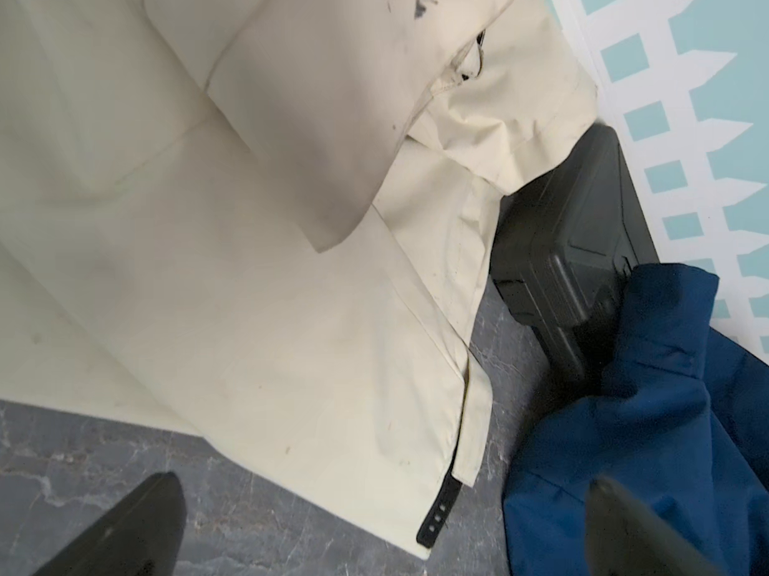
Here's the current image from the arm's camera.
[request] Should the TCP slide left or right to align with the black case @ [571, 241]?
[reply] right
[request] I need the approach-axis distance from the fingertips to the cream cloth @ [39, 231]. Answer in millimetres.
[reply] 57
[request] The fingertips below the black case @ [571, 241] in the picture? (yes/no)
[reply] yes
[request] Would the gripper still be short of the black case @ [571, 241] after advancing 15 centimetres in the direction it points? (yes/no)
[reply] yes
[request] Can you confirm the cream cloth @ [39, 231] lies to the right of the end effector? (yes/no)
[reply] no
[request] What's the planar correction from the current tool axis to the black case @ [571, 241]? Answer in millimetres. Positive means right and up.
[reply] 137, -33
